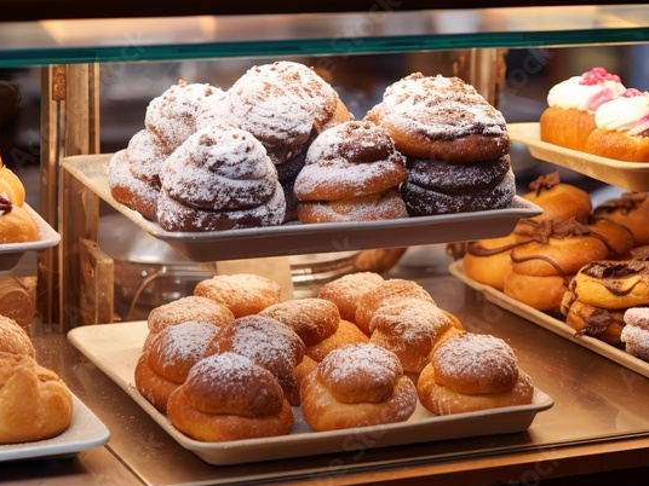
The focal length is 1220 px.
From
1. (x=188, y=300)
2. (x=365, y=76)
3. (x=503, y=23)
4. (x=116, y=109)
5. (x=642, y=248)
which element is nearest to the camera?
(x=503, y=23)

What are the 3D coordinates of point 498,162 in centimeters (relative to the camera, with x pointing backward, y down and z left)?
(-208, -14, -30)

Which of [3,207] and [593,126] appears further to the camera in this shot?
[593,126]

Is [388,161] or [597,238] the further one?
[597,238]

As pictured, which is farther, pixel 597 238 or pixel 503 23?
pixel 597 238

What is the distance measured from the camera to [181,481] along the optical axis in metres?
1.88

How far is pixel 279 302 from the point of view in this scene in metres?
2.37

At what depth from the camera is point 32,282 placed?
2.50 metres

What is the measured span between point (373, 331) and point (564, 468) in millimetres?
468

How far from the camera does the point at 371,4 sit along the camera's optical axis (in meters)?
1.72

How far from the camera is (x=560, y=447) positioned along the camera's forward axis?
79.0 inches

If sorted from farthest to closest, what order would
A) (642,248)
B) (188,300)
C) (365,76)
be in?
(365,76), (642,248), (188,300)

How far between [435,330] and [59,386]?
67cm

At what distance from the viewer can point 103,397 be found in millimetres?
2222

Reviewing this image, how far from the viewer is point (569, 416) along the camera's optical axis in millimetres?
2123

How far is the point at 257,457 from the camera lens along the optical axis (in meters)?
1.93

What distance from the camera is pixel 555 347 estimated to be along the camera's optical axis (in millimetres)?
2490

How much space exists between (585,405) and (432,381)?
0.99 ft

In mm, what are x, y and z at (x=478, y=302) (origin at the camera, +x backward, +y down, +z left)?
(-2763, 136, -350)

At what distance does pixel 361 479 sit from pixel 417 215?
0.45 m

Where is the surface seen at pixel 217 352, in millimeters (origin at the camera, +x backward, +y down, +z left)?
(-2064, 183, 179)

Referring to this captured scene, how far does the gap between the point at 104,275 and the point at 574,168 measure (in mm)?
971

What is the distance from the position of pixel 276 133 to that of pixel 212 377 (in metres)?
0.41
